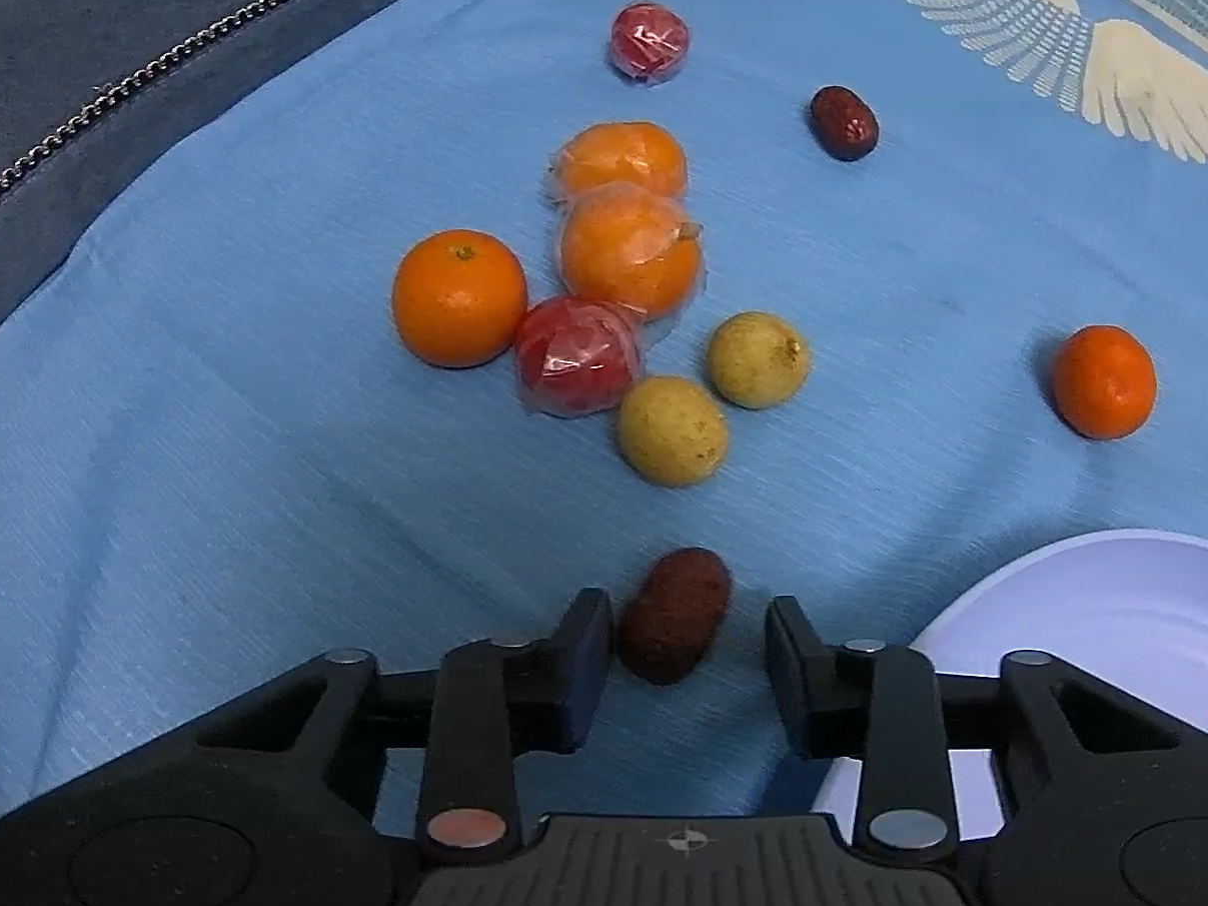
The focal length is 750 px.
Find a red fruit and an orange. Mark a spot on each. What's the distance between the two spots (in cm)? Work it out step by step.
Red fruit: pixel (575, 349), depth ~ 18.3 cm
Orange: pixel (458, 299), depth ~ 18.4 cm
Difference across the image ~ 3.4 cm
Depth difference = 18.4 - 18.3 = 0.1 cm
Total distance = sqrt(difference across the image**2 + depth difference**2) = sqrt(3.4**2 + 0.1**2) = 3.4 cm
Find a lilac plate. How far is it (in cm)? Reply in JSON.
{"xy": [1187, 625], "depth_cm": 17.2}
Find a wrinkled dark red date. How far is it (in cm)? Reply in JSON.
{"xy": [843, 123], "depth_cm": 25.9}
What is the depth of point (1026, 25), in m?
0.349
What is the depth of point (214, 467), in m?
0.173
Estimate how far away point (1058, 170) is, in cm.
28.5
